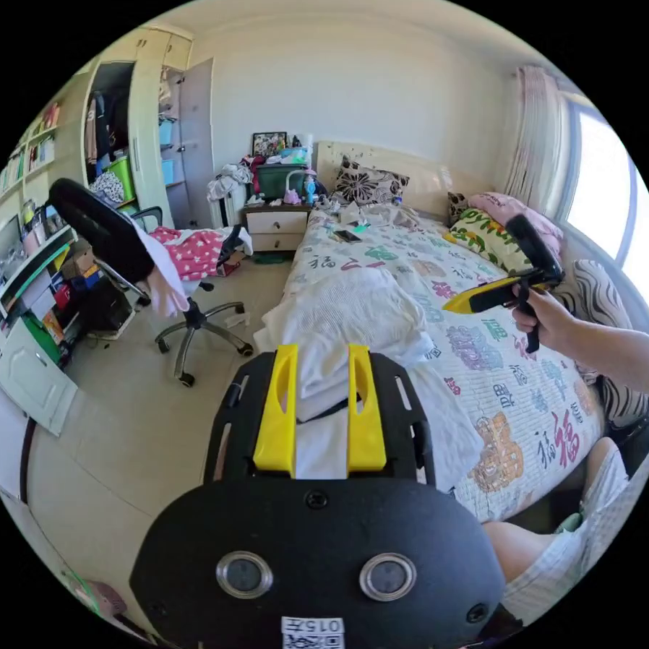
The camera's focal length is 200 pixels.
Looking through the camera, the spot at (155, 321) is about 1.45m away.
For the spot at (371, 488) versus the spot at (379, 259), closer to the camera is the spot at (371, 488).
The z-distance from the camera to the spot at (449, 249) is 1.37m.
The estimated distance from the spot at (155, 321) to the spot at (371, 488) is 2.08m.
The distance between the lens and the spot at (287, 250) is 2.09m.
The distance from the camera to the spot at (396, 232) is 1.52m.
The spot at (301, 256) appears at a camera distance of 1.14m.
